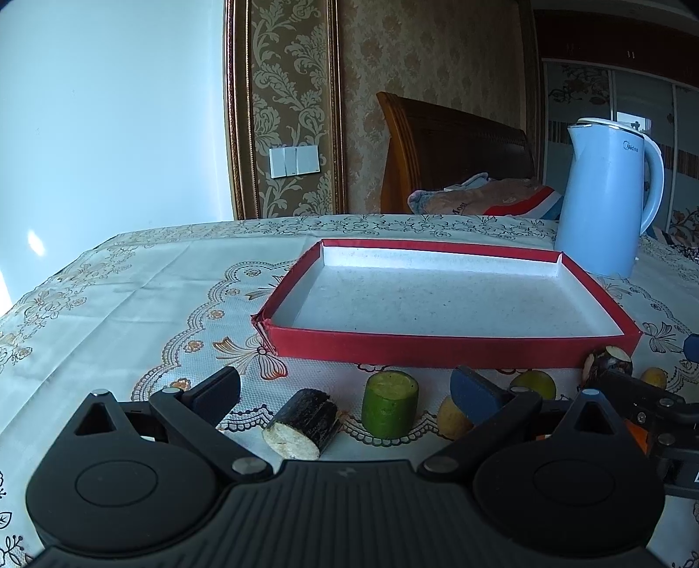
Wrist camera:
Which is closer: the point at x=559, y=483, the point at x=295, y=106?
the point at x=559, y=483
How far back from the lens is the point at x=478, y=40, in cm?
146.8 cm
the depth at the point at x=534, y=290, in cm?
32.9 cm
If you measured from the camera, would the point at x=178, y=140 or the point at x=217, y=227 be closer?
the point at x=217, y=227
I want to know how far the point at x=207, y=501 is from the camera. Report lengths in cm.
4.6 cm
